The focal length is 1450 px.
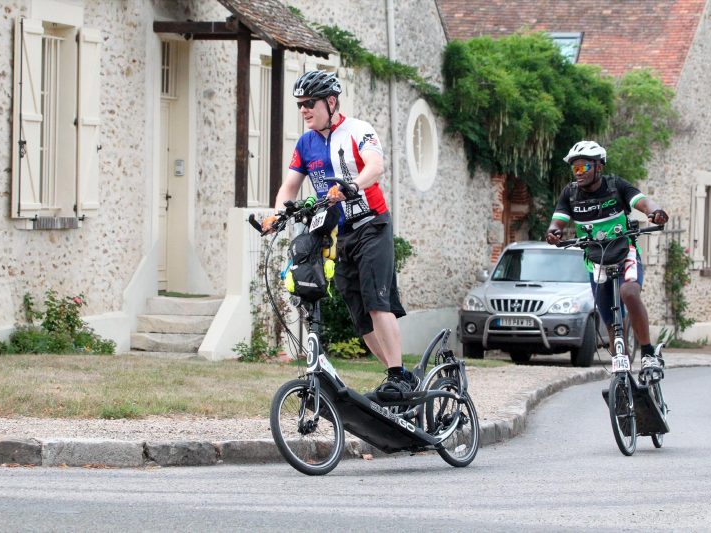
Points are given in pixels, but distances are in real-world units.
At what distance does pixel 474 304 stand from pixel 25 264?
8.04 meters

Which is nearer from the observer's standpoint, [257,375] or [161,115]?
[257,375]

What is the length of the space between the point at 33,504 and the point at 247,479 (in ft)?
5.33

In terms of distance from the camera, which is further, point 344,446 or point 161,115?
point 161,115

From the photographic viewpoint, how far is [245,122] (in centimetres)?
1607

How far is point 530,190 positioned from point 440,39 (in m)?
3.62

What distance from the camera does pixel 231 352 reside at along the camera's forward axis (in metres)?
15.6

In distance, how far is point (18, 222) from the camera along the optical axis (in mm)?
14174

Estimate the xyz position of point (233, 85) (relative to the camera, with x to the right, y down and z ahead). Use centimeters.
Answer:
(-150, -222, 1782)

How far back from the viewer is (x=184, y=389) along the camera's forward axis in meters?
11.1

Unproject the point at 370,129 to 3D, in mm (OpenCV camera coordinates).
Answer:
(85, -777, 8226)

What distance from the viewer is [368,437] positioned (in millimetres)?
8148

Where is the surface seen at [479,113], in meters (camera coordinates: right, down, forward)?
(2.04, -2.51, 23.82)

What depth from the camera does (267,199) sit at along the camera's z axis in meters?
18.6

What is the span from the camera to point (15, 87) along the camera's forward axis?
1403 cm

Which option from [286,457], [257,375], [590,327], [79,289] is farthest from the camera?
[590,327]

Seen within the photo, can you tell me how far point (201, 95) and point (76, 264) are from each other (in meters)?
3.09

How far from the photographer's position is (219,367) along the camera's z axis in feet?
43.6

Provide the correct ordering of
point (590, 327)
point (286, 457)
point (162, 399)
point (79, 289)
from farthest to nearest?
point (590, 327), point (79, 289), point (162, 399), point (286, 457)

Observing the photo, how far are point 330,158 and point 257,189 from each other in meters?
10.0

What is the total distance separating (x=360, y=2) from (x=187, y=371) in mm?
9696

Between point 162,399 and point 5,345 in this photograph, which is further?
point 5,345

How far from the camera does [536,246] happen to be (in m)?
21.5
